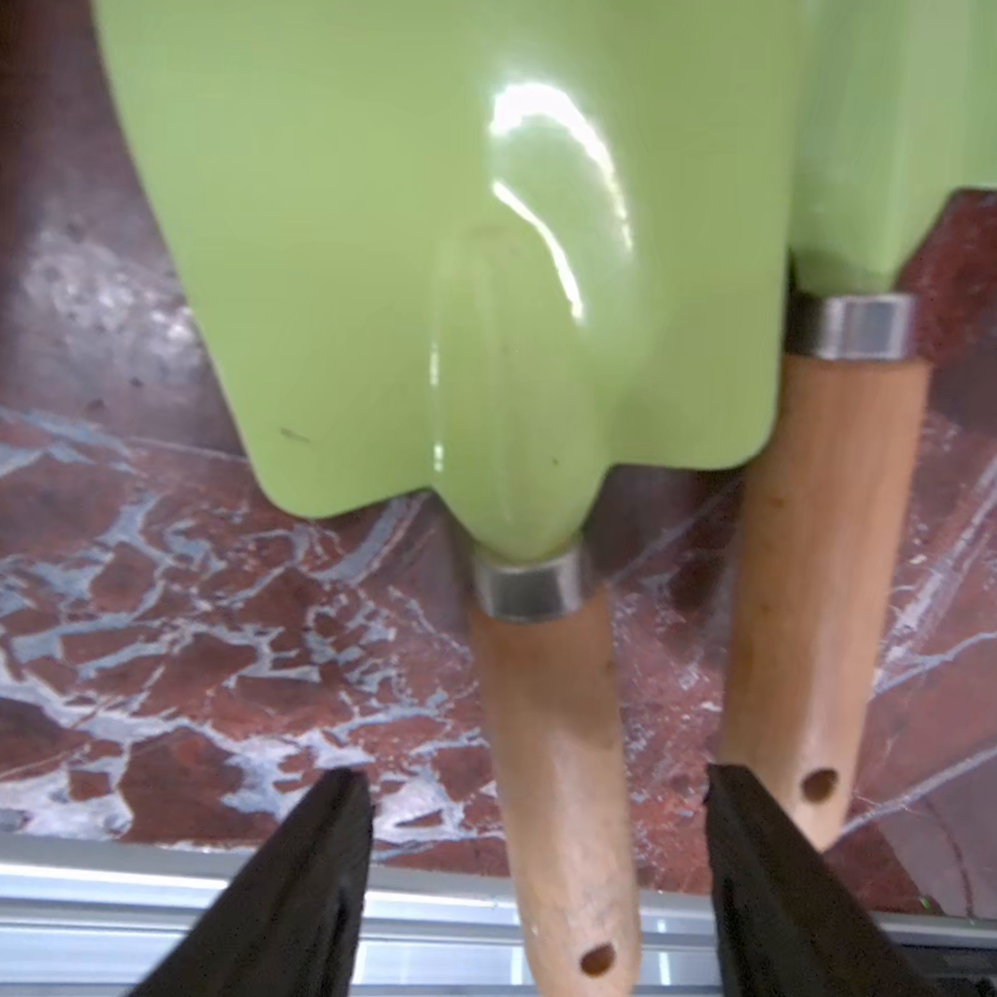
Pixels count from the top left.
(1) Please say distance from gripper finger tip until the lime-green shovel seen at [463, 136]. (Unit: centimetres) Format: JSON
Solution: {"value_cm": 8.9}
